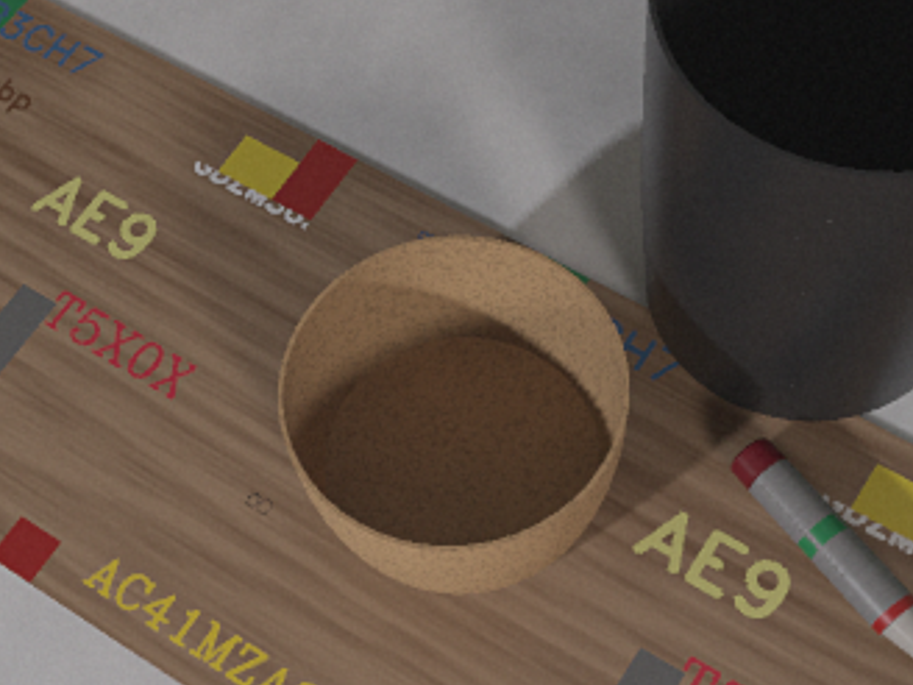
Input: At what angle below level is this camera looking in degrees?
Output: 62 deg
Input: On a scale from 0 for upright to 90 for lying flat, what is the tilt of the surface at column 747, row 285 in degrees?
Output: 2 deg
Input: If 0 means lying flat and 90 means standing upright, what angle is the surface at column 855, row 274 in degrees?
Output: 88 deg
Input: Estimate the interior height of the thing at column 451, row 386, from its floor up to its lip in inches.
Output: 2.3 inches
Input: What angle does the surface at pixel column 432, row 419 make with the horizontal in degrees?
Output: 0 deg
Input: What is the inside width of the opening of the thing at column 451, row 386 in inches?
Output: 4.4 inches
